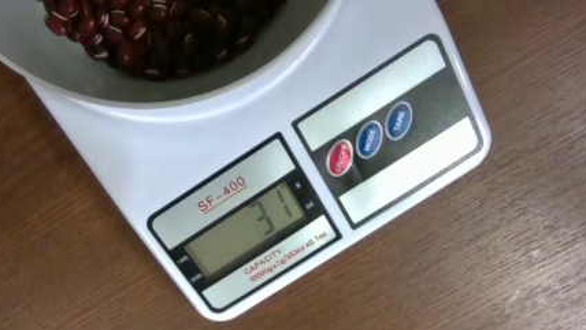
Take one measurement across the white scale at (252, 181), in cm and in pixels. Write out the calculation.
Real size ≈ 15.3 cm
Edges: (120, 209), (438, 10)
Size in pixels = √((438 − 120)² + (209 − 10)²) = 375 px
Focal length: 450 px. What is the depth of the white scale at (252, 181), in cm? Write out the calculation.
Distance from the camera = focal length × real size / size in pixels = 450 × 15.3 / 375 = 18.4 cm
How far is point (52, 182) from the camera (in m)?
0.207
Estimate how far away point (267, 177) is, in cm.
18.9
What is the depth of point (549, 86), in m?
0.206
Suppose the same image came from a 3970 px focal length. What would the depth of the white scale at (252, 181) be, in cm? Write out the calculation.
Distance from the camera = focal length × real size / size in pixels = 3970 × 15.3 / 375 = 162.0 cm
